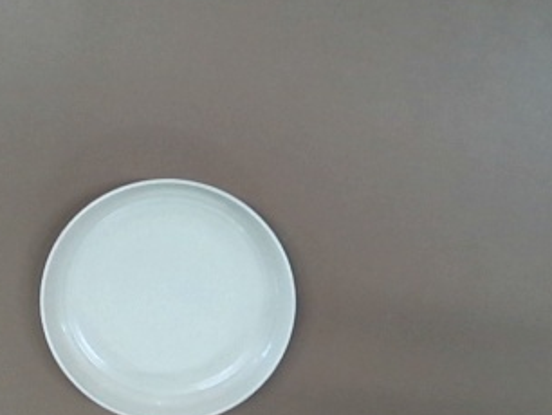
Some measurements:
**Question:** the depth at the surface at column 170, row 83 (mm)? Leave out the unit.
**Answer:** 532

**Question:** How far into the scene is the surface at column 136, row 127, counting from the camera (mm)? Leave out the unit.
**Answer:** 533

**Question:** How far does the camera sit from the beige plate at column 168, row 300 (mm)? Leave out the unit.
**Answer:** 552

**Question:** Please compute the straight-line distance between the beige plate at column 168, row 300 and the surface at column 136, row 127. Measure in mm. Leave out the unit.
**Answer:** 139

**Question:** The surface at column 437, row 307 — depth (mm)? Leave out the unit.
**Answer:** 584

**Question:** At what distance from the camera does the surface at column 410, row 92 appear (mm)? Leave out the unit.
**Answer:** 556

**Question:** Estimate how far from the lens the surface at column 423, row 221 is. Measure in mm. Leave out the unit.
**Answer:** 572

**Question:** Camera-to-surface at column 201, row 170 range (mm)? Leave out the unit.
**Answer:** 544

